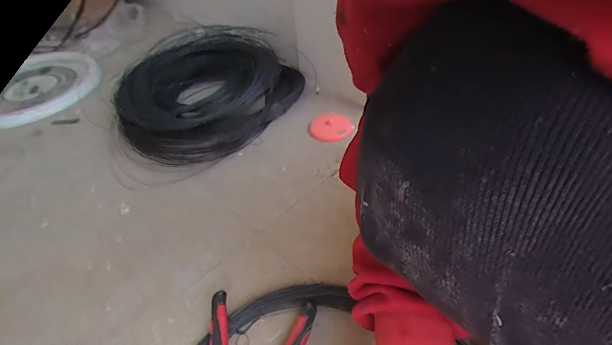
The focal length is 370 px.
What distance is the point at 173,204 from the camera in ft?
1.875

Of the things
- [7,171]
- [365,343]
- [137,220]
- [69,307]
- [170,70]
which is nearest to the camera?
[365,343]

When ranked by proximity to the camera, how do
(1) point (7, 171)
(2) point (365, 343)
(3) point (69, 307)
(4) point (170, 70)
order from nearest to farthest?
(2) point (365, 343)
(3) point (69, 307)
(1) point (7, 171)
(4) point (170, 70)

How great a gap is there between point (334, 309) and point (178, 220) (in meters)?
0.266

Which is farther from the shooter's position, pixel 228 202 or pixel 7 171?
pixel 7 171

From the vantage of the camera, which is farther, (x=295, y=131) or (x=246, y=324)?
(x=295, y=131)

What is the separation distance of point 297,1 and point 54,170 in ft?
1.798

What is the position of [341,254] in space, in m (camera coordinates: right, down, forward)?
(0.048, 0.109, 0.500)

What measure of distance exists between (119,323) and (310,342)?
23.8 centimetres

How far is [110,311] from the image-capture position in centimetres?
46.7

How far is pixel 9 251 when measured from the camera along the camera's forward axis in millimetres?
534

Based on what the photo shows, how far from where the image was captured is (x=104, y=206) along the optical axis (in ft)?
1.932

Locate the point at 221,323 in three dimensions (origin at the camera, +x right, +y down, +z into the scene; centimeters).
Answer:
(-9.4, 16.9, 42.0)

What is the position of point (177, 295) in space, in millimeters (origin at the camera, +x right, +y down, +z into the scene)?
(-165, 157, 478)

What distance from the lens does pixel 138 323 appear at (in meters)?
0.457

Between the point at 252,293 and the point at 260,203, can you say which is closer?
the point at 252,293

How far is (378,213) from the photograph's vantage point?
144 mm

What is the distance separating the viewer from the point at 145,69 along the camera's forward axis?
2.426ft

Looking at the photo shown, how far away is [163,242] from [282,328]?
0.216 meters

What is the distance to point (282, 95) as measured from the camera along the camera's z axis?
713mm

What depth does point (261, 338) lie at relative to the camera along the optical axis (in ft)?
1.401

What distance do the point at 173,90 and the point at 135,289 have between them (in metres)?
0.418

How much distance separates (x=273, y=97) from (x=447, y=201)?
607 mm
